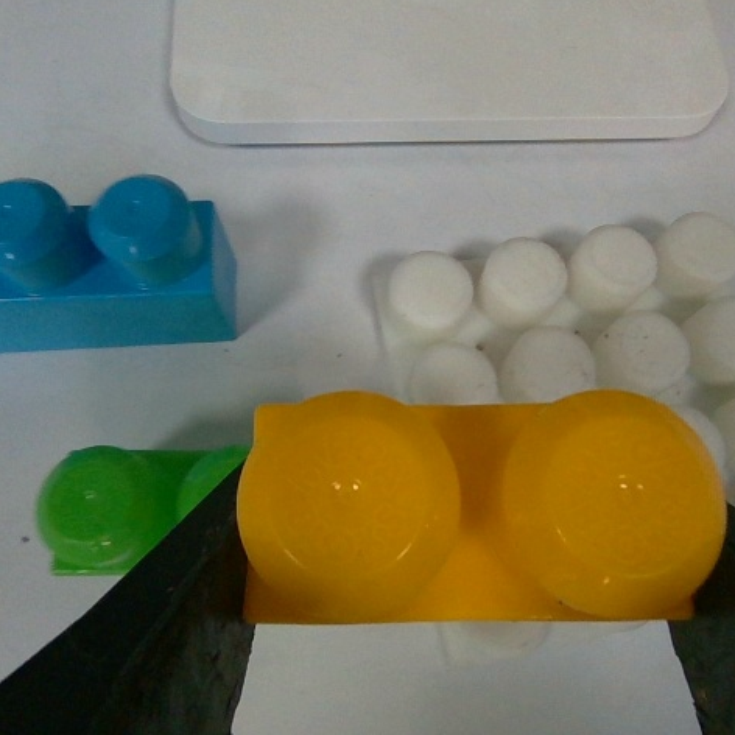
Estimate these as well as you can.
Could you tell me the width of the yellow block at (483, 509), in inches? Around 1.1 inches.
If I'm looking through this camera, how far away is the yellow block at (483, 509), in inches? Around 3.3 inches.
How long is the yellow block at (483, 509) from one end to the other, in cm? Around 5.8 centimetres.
